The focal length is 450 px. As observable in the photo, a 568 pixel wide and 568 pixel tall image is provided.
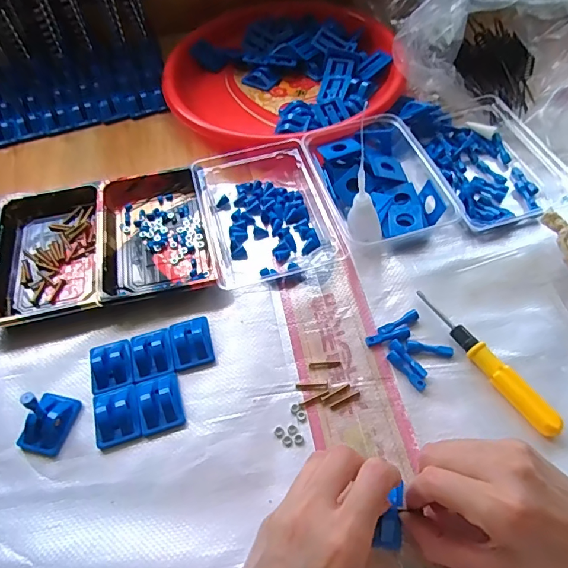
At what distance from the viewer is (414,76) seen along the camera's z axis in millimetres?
554

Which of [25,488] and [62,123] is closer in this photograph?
[25,488]

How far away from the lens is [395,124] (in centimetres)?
49.0

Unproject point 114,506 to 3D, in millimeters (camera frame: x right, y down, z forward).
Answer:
(-122, 161, 326)

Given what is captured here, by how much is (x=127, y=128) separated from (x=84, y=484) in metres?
0.429

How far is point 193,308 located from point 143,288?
56mm

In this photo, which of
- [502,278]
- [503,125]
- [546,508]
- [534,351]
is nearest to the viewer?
[546,508]

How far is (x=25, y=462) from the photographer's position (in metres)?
0.349

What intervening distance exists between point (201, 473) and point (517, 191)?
40.7 centimetres

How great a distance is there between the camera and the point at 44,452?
0.347m

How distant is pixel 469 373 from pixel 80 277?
36.9cm

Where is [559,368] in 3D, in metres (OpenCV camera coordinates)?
(0.220, 0.068, 0.361)

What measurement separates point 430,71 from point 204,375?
0.438m

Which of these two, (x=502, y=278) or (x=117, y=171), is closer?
(x=502, y=278)

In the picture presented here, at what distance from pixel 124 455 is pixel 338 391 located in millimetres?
174

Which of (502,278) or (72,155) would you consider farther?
(72,155)

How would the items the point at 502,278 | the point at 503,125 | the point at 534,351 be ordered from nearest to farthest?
the point at 534,351 → the point at 502,278 → the point at 503,125

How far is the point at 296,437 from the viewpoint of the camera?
0.343 meters

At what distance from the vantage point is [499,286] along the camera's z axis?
0.404 meters

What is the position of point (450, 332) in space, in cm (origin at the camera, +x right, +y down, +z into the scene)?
(13.9, 4.1, 37.8)

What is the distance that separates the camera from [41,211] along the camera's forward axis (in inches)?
19.99

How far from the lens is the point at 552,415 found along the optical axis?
1.069ft

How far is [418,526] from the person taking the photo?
0.288 metres
